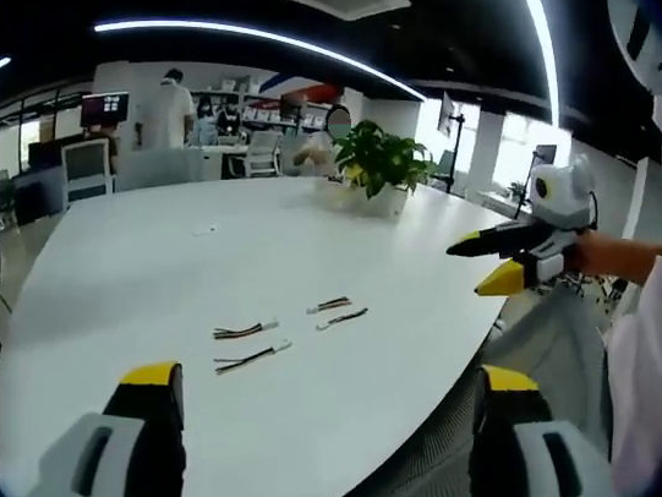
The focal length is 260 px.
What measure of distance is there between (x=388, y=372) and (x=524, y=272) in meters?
0.196

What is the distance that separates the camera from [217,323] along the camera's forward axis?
0.316m

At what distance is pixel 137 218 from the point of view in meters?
0.593

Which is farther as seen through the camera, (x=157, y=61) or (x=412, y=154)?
(x=157, y=61)

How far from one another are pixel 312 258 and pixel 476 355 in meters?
0.363

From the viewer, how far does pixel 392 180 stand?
2.737ft

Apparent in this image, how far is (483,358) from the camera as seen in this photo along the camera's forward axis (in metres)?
0.308

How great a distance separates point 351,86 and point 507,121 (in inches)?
151.13

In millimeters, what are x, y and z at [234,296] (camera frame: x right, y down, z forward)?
(-151, 75, 379)

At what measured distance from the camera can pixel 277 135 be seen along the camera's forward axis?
290.3 centimetres

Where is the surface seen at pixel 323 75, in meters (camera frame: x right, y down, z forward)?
(-0.188, -4.124, 5.165)

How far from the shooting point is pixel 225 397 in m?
0.220

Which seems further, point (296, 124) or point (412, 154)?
point (296, 124)

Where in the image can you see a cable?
(343,318)

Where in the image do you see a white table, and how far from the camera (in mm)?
(129, 276), 361 mm

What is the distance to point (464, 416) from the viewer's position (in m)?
0.221

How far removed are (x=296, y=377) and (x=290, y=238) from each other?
15.62 inches

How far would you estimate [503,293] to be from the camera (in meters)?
0.202

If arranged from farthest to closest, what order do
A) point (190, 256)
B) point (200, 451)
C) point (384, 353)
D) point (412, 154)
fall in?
point (412, 154) → point (190, 256) → point (384, 353) → point (200, 451)
